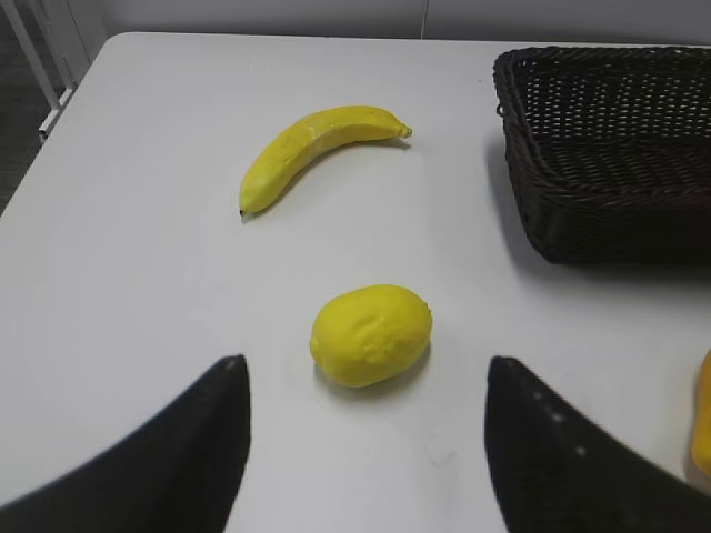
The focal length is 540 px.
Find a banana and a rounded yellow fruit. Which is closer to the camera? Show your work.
Banana: pixel (316, 150), depth ≈ 49.7 cm
Rounded yellow fruit: pixel (369, 333), depth ≈ 33.5 cm
Comparison: 33.5 < 49.7
Closer to the camera: rounded yellow fruit
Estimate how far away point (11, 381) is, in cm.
37.0
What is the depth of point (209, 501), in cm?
9.4
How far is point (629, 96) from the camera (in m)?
0.488
